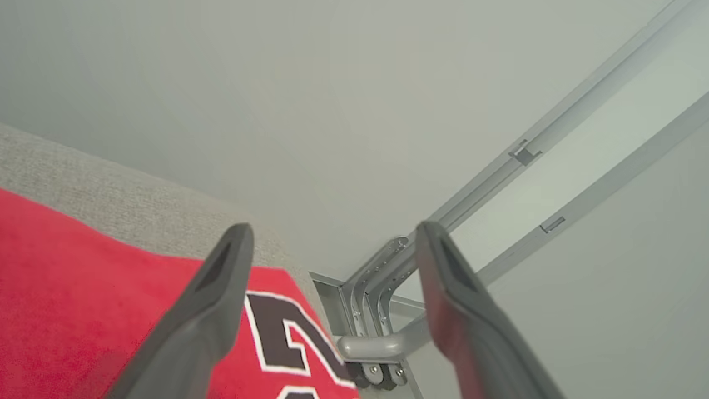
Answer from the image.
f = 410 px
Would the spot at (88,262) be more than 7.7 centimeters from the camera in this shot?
Yes
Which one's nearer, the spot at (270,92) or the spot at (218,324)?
The spot at (218,324)
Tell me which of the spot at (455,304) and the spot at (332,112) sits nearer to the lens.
The spot at (455,304)
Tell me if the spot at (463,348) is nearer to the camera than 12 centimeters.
Yes
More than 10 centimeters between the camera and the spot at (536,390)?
No
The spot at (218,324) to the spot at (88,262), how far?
8.8 centimeters
